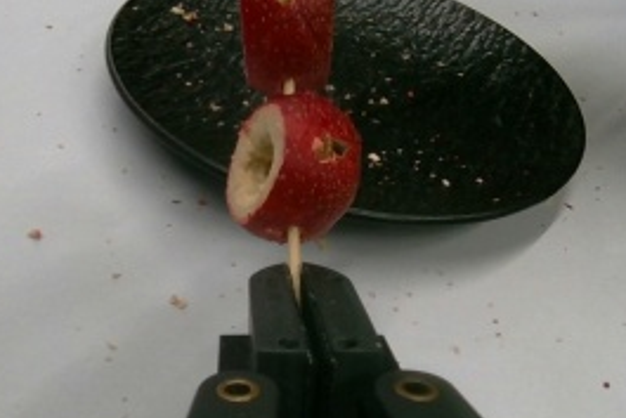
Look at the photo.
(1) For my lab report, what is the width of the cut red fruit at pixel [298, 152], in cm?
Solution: 2.4 centimeters, roughly.
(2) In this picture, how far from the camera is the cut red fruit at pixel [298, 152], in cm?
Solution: The cut red fruit at pixel [298, 152] sits about 8.2 centimeters away.
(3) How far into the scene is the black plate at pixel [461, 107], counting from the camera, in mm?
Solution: It's about 237 millimeters away.
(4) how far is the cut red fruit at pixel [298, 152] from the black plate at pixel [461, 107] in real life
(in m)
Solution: Somewhere around 0.190 meters.
